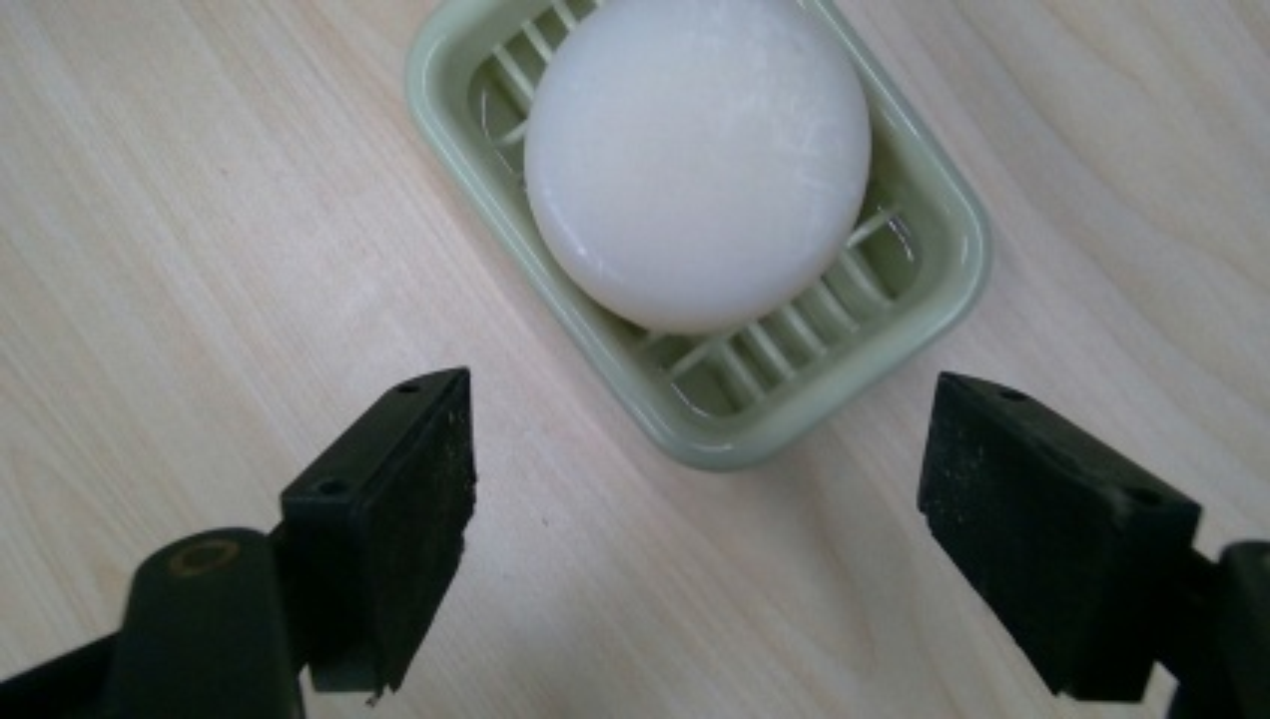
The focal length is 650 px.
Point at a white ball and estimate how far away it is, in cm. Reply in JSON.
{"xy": [699, 139], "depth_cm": 11.5}
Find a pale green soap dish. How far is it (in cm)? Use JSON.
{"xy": [726, 393], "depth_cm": 15.7}
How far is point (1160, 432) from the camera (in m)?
0.162
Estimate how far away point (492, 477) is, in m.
0.179
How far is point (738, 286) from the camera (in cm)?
11.8
